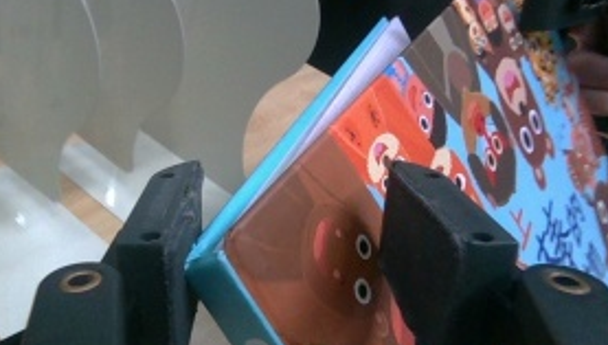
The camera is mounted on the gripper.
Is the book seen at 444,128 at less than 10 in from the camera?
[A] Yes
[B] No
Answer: A
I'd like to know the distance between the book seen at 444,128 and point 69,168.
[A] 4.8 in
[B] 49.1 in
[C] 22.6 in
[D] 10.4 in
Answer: D
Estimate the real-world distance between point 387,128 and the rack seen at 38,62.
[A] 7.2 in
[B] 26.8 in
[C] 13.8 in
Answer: A
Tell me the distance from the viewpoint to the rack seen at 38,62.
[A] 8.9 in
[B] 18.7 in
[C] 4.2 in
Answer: A
